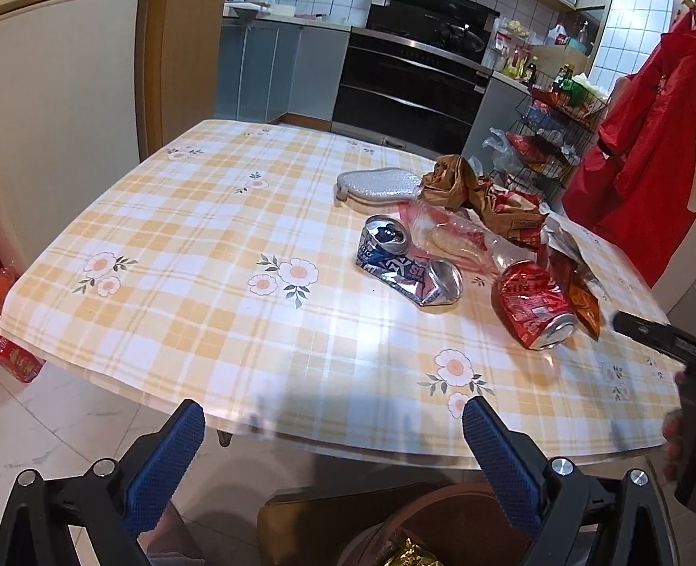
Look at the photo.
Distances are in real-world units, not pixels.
Q1. Distance, the spot at (x=134, y=328) to the spot at (x=543, y=135)?
A1. Roughly 168.8 centimeters

Q2. Say which is more distant from the camera: the spot at (x=586, y=462) or the spot at (x=480, y=431).
A2. The spot at (x=586, y=462)

Q3. Does the camera see the spot at (x=143, y=382) at a greater distance than the spot at (x=543, y=135)? True or false?
A3. False

